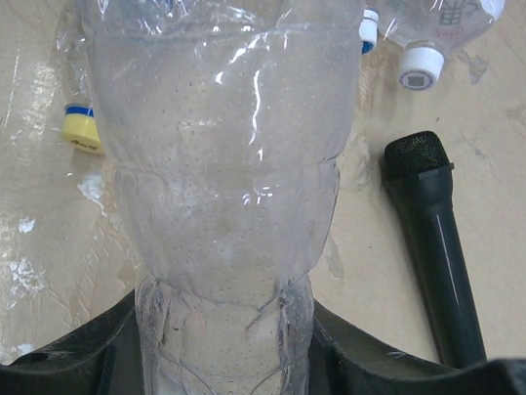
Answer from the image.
Prompt: Which one is closer up, the bottle seen at 224,98 or the white cap seen at 420,63?
Response: The bottle.

Prompt: Find the true width of the white cap seen at 420,63. No need to be exact.
Response: 3 centimeters.

Prompt: How far do you reckon the bottle seen at 224,98 is from the white cap seen at 420,63? No need to be exact.
Response: 28 centimeters.

